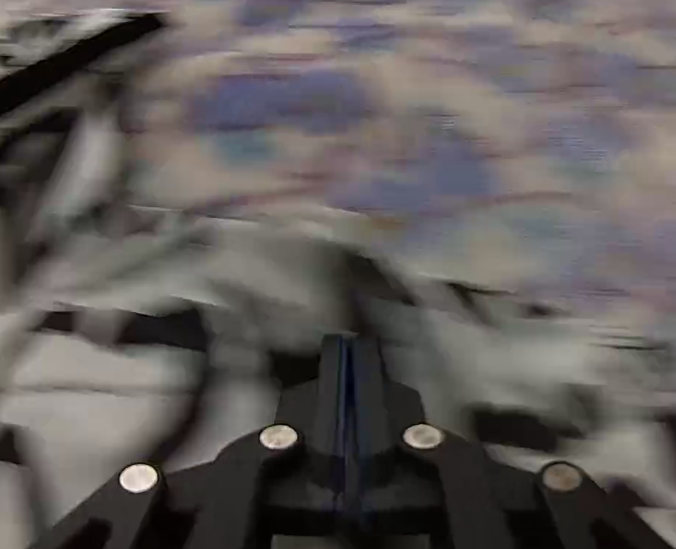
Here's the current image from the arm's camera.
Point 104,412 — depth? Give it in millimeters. 143 millimeters
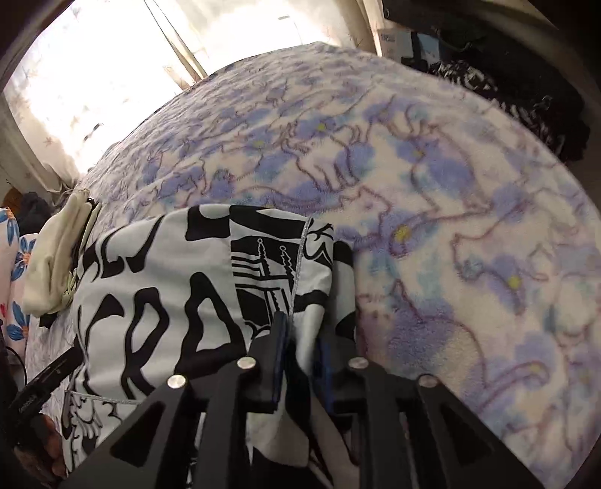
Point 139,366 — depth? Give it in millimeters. 106 millimeters
